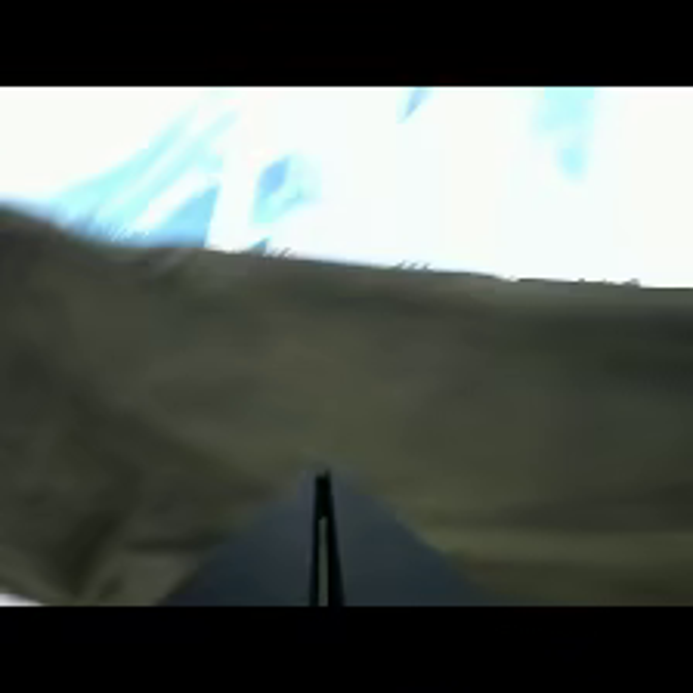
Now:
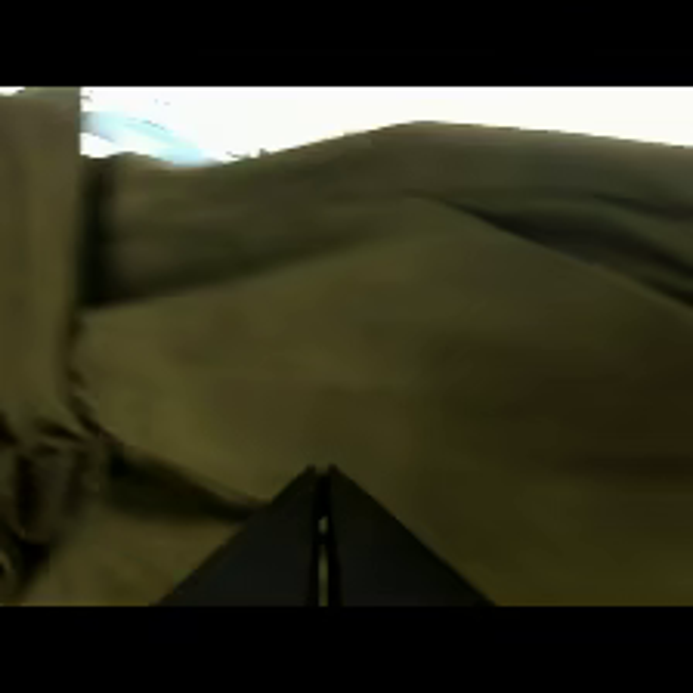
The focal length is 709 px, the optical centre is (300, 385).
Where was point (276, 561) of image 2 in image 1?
on the gripper
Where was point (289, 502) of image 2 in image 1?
on the gripper
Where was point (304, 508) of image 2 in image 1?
on the gripper
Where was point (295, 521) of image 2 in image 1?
on the gripper
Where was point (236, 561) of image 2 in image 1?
on the gripper
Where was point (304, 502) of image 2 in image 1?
on the gripper
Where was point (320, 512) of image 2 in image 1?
on the gripper
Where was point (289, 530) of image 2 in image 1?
on the gripper
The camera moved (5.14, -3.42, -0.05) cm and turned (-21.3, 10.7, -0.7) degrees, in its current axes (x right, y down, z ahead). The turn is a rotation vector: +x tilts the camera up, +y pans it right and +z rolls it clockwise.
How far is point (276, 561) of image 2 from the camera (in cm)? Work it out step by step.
In image 1: it moves with the camera, so can't triangulate
Depth by eye ≈ 11.5 cm
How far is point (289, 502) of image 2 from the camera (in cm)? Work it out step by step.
In image 1: it moves with the camera, so can't triangulate
Depth by eye ≈ 14.1 cm
